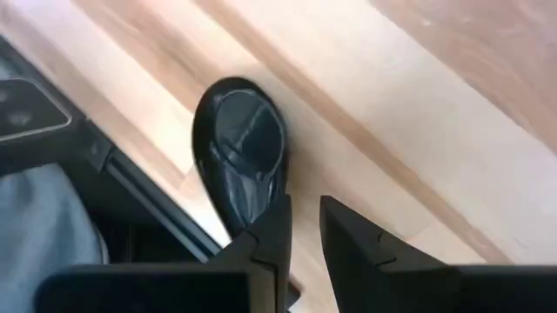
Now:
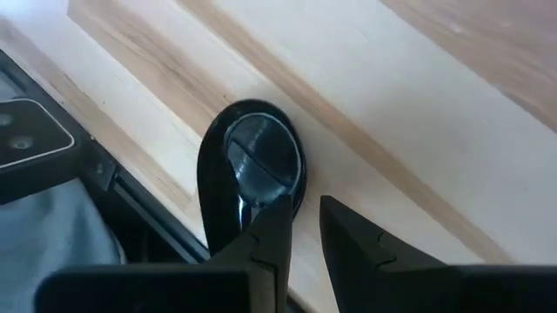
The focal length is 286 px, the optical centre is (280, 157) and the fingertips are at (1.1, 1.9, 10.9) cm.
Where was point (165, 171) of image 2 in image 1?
[160, 150]
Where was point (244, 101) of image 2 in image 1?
[229, 78]
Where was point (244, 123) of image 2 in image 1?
[230, 99]
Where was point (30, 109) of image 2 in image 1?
[25, 87]
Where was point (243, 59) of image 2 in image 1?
[238, 44]
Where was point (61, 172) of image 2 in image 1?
[57, 150]
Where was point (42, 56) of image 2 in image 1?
[40, 39]
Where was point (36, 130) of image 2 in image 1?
[33, 108]
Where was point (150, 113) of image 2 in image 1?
[147, 94]
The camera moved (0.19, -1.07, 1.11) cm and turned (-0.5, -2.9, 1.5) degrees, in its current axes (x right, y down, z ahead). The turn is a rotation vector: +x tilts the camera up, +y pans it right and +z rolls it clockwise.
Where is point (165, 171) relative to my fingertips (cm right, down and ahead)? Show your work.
In image 1: (160, 150)
Lens distortion: small
Corrected for the turn = (160, 150) rotated by (0.5, 2.9, -1.5) degrees = (176, 151)
Disparity in y = 151 - 171 = -20 px
Pixels from centre = 151 - 157 = -6 px
Depth = (focal length * move down - pixels from centre * move ahead) / disparity = (286 * (-1.07) - (-6) * 1.11) / (-20) = (-306.02 - (-6.66)) / (-20) = -299.36 / (-20) = 15.0 cm
Right of the camera = (x - centre x) * depth / focal length = (165 - 280) * 15.0 / 286 = -6.0 cm
Down from the camera = (y - centre y) * depth / focal length = (171 - 157) * 15.0 / 286 = 0.7 cm
From the fingertips = (right, down, depth) - fingertips = (-6.0, 0.7, 15.0) - (1.1, 1.9, 10.9) = (-7.1, -1.2, 4.1) cm
If I closed now, would that point be between the fingertips? no
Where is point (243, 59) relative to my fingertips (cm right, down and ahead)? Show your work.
In image 1: (238, 44)
Lens distortion: small
Corrected for the turn = (238, 44) rotated by (0.5, 2.9, -1.5) degrees = (250, 43)
Disparity in y = 43 - 59 = -16 px
Pixels from centre = 43 - 157 = -114 px
Depth = (focal length * move down - pixels from centre * move ahead) / disparity = (286 * (-1.07) - (-114) * 1.11) / (-16) = (-306.02 - (-126.54)) / (-16) = -179.48 / (-16) = 11.2 cm
Right of the camera = (x - centre x) * depth / focal length = (243 - 280) * 11.2 / 286 = -1.4 cm
Down from the camera = (y - centre y) * depth / focal length = (59 - 157) * 11.2 / 286 = -3.8 cm
From the fingertips = (right, down, depth) - fingertips = (-1.4, -3.8, 11.2) - (1.1, 1.9, 10.9) = (-2.5, -5.7, 0.3) cm
If I closed now, would that point be between the fingertips? no
